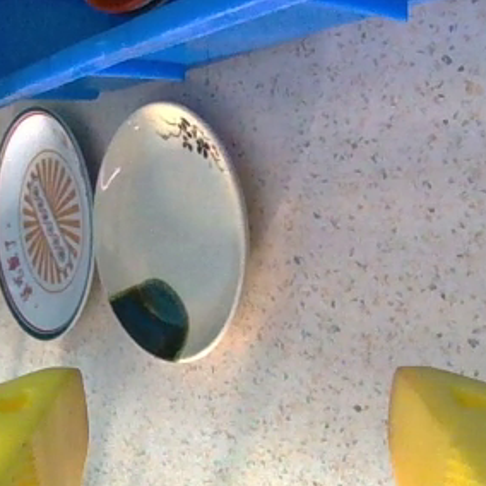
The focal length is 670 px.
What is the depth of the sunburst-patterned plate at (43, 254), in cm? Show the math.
True size ~ 17.5 cm
Edges: (38, 110), (45, 337)
Size in the image = sqrt((45 - 38)**2 + (337 - 110)**2) = 227 px
Distance = focal length * true size / size in the image = 670 * 17.5 / 227 = 51.7 cm
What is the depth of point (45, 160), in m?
0.534
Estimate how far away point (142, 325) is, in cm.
41.3
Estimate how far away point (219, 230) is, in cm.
37.6
